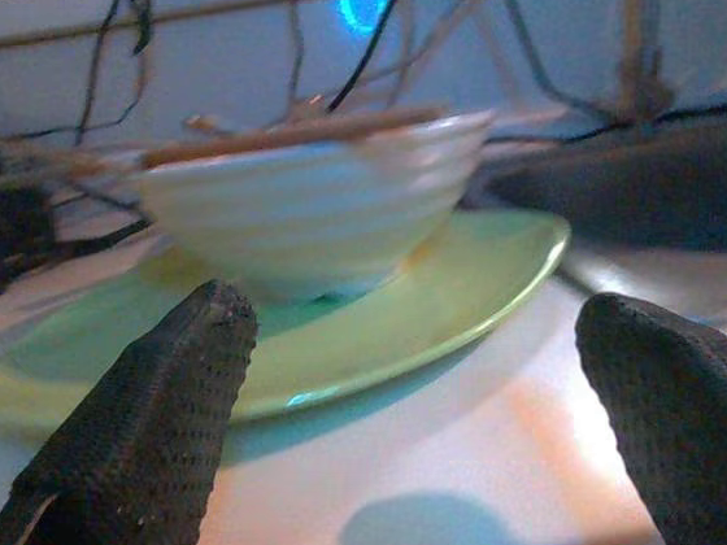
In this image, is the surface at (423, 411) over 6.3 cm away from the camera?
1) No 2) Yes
2
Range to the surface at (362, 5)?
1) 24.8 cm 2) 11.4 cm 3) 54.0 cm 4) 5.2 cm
3
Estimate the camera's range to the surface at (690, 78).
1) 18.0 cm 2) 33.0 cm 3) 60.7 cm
3
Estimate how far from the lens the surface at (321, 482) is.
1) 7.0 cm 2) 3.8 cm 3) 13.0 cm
3
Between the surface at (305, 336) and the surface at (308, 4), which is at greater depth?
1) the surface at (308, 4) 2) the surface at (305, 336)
1
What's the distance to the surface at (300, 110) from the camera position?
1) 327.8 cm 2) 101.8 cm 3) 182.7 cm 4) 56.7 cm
4
